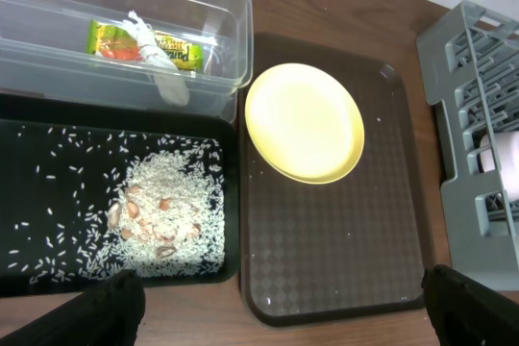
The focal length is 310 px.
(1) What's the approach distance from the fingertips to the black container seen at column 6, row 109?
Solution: 0.236 m along the approach axis.
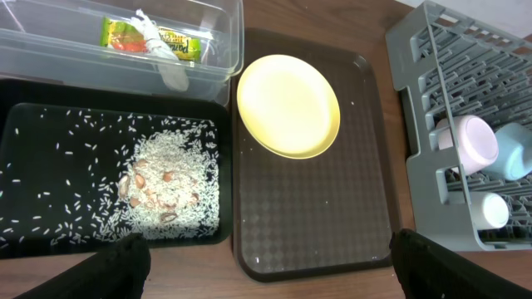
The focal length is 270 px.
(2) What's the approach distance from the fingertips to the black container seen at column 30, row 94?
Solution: 0.236 m along the approach axis.
